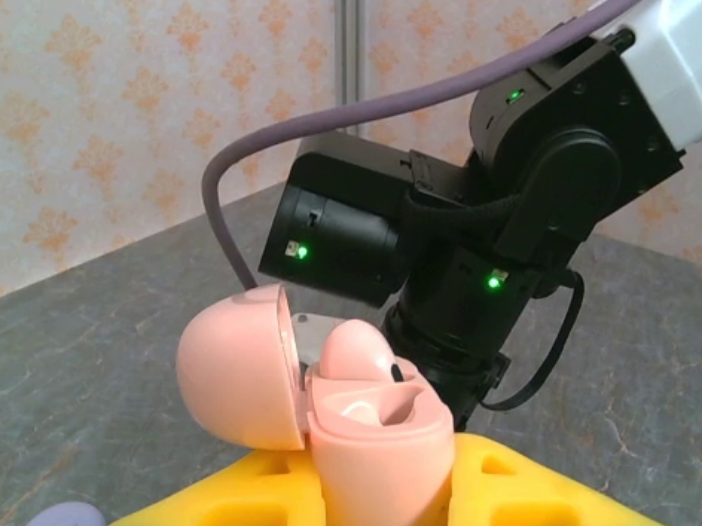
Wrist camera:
How far do you reckon the pink charging case at <381, 492> is from the surface at <69, 210>? Answer in a sentence. Answer: In the real scene, the pink charging case at <381, 492> and the surface at <69, 210> are separated by 67.1 cm, point to point.
How far into the scene is the pink charging case at <381, 492>, counting from the camera? Answer in a sentence. Answer: Measured from the camera, the pink charging case at <381, 492> is 7.3 cm away.
From where this photo was taken, how far away is the surface at <103, 465>? Answer in a sentence. Answer: The scene depth at the surface at <103, 465> is 41.5 cm.
Compute the depth of the surface at <81, 349> in camera coordinates. Answer in a sentence. Answer: From the viewpoint of this photo, the surface at <81, 349> is 52.7 cm away.
